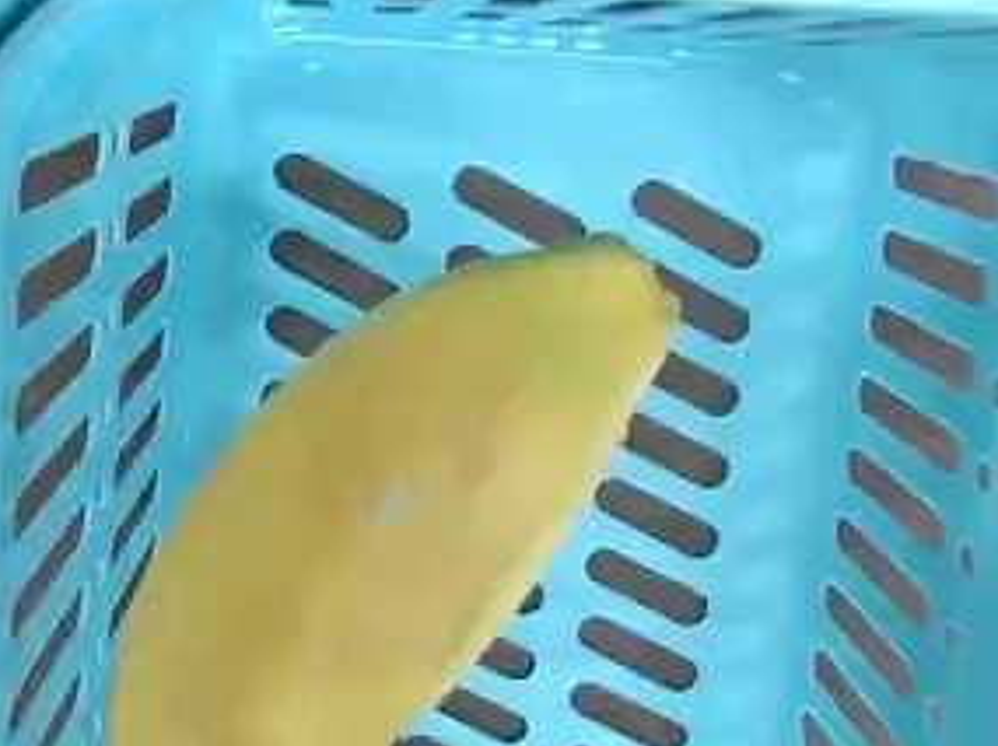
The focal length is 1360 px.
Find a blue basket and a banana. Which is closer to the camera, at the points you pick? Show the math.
Blue basket: pixel (954, 649), depth ≈ 25.8 cm
Banana: pixel (404, 492), depth ≈ 13.4 cm
Compare the depths: 13.4 < 25.8
Closer to the camera: banana
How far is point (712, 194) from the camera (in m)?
0.310
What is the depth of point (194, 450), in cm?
32.7
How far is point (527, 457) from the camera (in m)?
0.138
